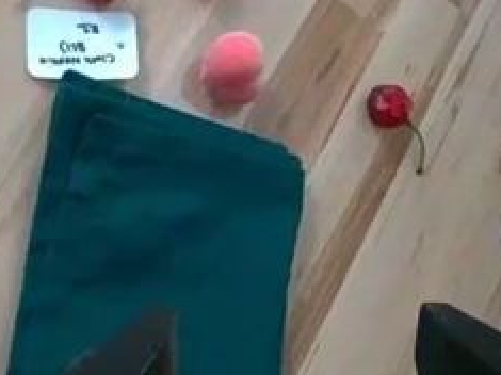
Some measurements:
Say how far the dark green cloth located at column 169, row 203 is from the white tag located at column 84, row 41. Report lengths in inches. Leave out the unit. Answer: 3.4
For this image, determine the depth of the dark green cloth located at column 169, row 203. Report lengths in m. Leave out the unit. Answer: 0.320
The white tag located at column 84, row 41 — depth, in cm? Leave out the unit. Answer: 32.3
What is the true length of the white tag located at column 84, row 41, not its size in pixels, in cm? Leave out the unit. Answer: 5.0
